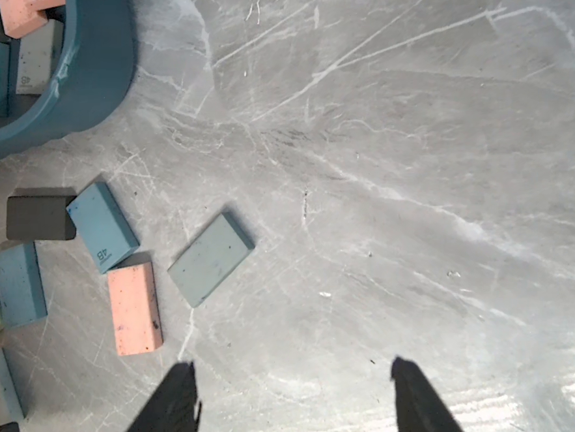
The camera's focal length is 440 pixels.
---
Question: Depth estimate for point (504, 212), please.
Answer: I'd estimate 209 mm.

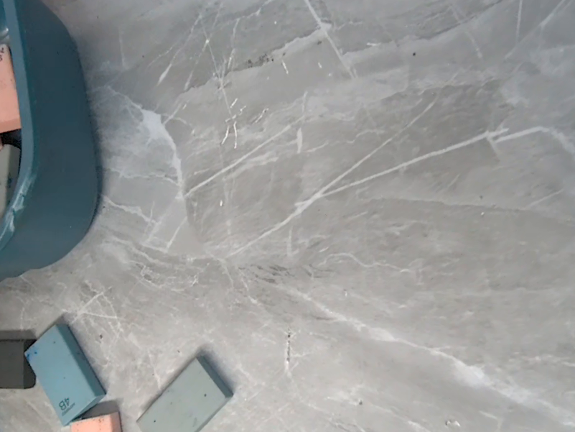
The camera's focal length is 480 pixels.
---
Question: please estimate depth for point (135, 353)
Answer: Looks like 249 mm.

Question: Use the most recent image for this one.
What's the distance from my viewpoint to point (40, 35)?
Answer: Estimated at 240 mm.

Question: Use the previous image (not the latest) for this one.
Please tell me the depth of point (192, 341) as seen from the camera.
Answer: Depth: 261 mm.

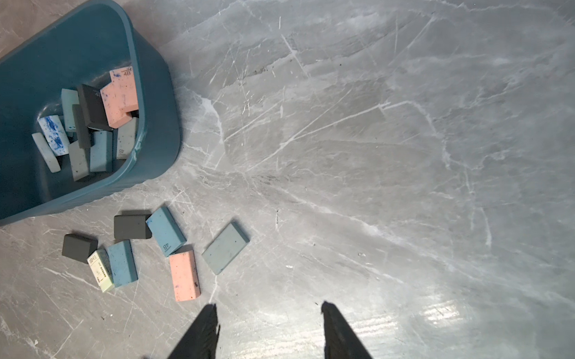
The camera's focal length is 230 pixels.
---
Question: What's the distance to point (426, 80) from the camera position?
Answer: 202 mm or so.

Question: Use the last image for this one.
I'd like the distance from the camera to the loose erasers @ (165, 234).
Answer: Looks like 233 mm.

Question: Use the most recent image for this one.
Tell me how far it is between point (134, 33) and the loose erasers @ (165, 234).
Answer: I'd say 177 mm.

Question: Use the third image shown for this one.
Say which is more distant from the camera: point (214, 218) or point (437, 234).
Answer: The more distant is point (214, 218).

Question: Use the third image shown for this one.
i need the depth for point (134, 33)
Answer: Depth: 193 mm.

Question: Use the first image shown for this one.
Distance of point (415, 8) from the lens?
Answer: I'd estimate 212 mm.

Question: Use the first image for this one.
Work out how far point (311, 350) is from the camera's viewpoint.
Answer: The depth is 242 mm.

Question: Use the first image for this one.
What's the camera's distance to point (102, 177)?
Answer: Around 272 mm.

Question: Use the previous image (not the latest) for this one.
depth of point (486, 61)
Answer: Maybe 229 mm.

